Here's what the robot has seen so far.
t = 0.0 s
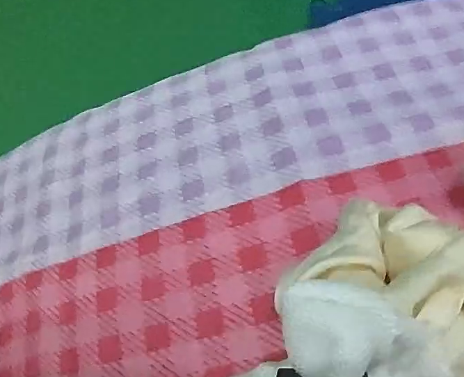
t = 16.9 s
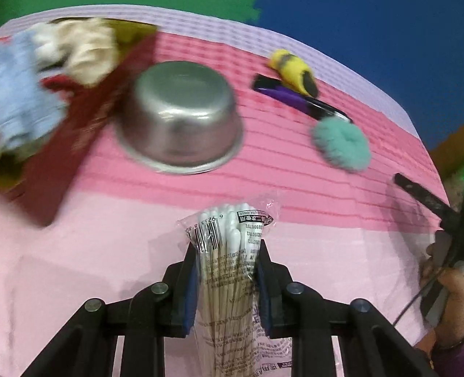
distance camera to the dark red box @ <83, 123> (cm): 13.2
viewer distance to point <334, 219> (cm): 20.8
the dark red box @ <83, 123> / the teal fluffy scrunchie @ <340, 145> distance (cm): 25.6
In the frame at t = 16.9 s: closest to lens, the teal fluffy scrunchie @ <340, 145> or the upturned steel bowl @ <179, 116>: upturned steel bowl
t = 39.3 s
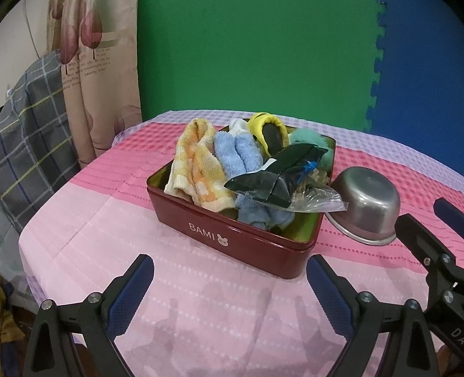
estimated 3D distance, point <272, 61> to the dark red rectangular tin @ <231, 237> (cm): 50.0
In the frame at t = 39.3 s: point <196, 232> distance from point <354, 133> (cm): 49.0
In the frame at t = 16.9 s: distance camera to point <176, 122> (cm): 15.7
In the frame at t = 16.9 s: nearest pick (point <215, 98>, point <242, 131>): point <215, 98>
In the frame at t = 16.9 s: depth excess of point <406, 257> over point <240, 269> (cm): 12.3
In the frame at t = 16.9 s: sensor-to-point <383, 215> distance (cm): 24.2
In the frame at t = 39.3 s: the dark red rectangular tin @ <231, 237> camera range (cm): 15.8
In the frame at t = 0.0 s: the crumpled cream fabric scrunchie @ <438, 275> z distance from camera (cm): 12.7
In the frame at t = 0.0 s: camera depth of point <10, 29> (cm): 27.9
